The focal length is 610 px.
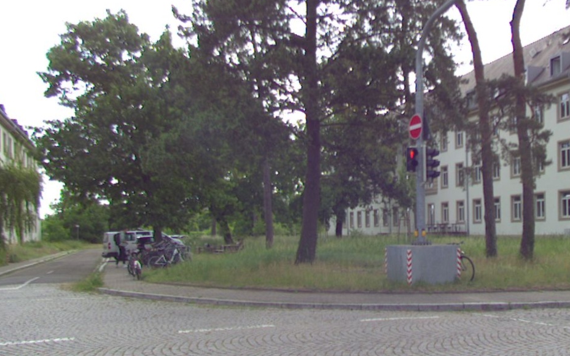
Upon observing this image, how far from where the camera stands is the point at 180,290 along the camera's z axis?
1709cm

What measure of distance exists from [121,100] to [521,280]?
2512 cm

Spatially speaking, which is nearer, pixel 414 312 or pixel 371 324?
pixel 371 324

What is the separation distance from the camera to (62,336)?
9.76 m

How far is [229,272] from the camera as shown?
19538 millimetres

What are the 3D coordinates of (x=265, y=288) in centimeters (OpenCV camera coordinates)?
(-47, 276, 1577)

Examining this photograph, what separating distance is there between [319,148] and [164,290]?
7845 mm

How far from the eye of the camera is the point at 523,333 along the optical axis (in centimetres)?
824

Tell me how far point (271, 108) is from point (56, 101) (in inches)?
697

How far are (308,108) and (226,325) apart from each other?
364 inches

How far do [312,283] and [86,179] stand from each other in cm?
1908

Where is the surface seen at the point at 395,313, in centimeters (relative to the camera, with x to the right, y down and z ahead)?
(224, 266, 1200)

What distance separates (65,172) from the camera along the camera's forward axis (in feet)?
108

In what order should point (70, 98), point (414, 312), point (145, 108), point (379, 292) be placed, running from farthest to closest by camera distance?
1. point (70, 98)
2. point (145, 108)
3. point (379, 292)
4. point (414, 312)

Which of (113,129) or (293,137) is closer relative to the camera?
(293,137)

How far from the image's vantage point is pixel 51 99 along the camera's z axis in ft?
107

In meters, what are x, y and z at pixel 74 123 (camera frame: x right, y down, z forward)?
(-10.53, -2.62, 33.06)

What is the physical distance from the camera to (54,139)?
31.9 meters

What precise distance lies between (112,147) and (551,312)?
2348cm

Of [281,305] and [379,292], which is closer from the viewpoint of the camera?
[281,305]

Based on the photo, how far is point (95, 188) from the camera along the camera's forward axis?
31.8 metres

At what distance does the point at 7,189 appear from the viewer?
40.8m

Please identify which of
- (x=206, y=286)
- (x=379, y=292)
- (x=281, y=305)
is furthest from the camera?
(x=206, y=286)
